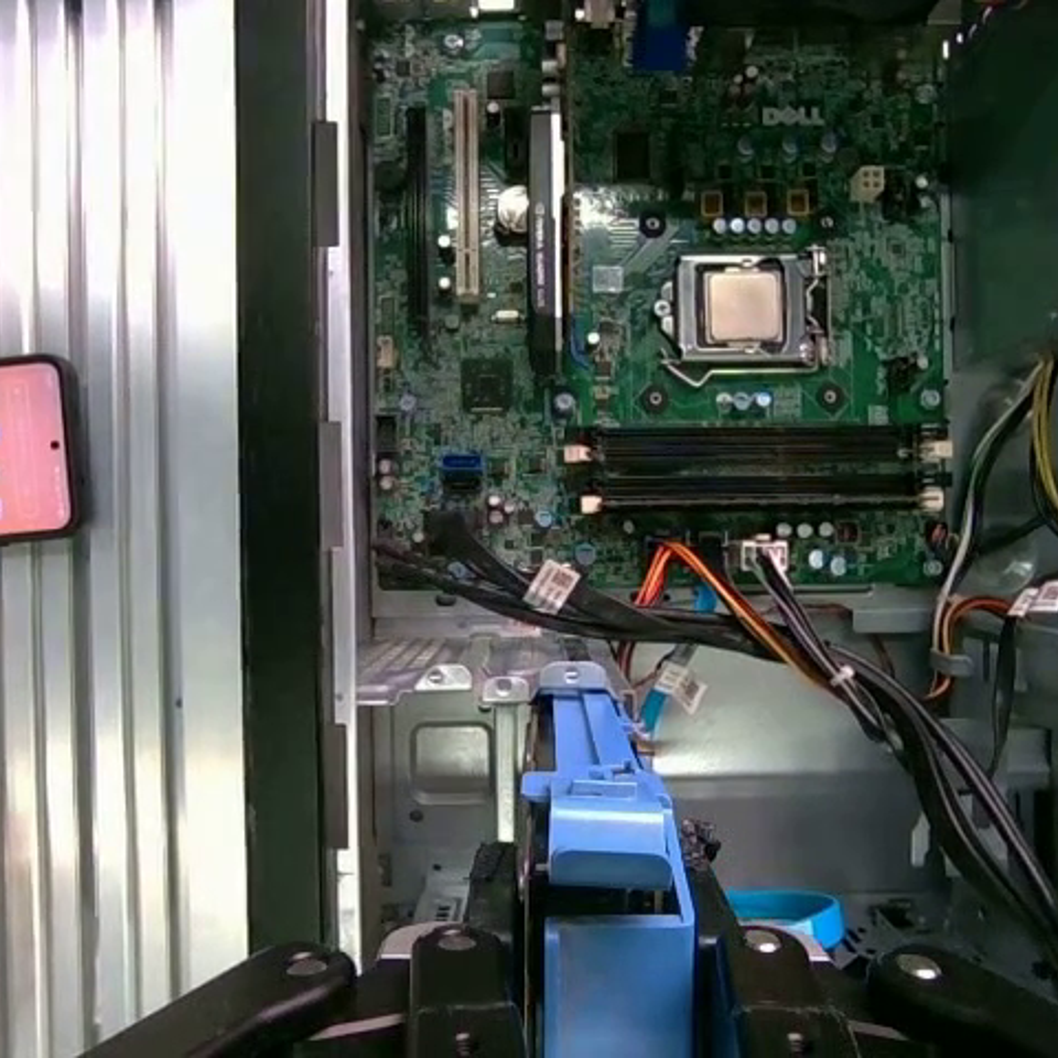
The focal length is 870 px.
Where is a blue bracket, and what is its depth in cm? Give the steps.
Location: (620, 970)
Edges: (550, 867), (680, 855)
Span in the image = sqrt((680 - 550)^2 + (867 - 855)^2) = 131 px
True span: about 1.9 cm
Distance = focal length * true span / span in the image = 870 * 1.9 / 131 = 12.6 cm
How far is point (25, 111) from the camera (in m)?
0.386
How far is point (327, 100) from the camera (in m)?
0.217
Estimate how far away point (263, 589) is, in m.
0.212
